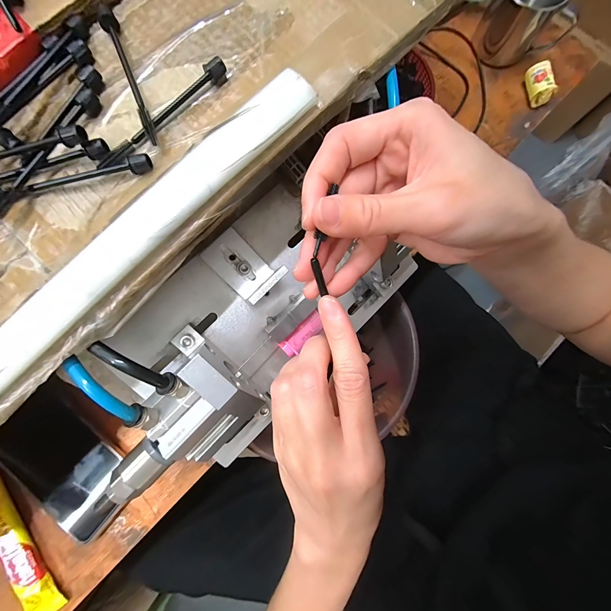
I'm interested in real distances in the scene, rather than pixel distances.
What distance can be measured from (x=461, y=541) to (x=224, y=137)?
1.325 feet

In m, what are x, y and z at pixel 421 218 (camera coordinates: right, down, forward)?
(0.050, -0.037, 0.123)

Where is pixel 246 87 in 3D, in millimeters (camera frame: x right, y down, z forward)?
(-38, -141, 186)

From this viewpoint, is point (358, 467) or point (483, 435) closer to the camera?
point (358, 467)

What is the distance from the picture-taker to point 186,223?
174 millimetres

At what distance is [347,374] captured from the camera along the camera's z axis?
0.14 meters

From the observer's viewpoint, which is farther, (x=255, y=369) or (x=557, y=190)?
(x=557, y=190)

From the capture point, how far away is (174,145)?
181 millimetres

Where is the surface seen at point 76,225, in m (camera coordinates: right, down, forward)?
(-0.140, -0.049, 0.176)

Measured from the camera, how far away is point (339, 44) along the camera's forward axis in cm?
19.3

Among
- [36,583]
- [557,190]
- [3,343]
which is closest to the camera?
[3,343]

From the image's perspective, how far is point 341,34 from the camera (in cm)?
19.4

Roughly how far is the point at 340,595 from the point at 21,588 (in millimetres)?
288

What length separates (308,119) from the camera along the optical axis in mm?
186

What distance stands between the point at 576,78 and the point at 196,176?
1.610 ft

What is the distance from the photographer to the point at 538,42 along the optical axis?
0.39 meters

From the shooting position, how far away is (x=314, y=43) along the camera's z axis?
191 millimetres

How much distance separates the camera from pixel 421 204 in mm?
121

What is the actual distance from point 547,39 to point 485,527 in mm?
583

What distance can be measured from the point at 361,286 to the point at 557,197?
722 millimetres

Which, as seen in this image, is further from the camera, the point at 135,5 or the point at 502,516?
the point at 502,516

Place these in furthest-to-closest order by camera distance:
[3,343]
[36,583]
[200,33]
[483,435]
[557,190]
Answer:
[557,190], [483,435], [36,583], [200,33], [3,343]

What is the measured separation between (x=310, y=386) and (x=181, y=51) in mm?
228
